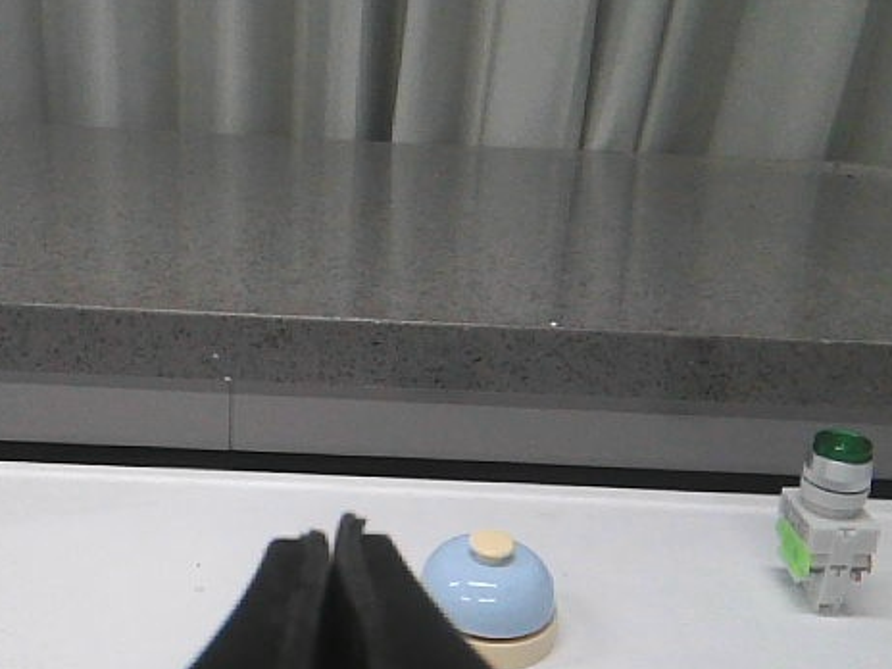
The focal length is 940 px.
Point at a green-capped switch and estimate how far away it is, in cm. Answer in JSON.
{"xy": [825, 523], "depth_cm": 42.1}
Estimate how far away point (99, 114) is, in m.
1.11
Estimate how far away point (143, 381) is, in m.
0.52
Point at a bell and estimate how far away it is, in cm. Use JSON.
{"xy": [493, 593], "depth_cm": 39.5}
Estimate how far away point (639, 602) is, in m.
0.44
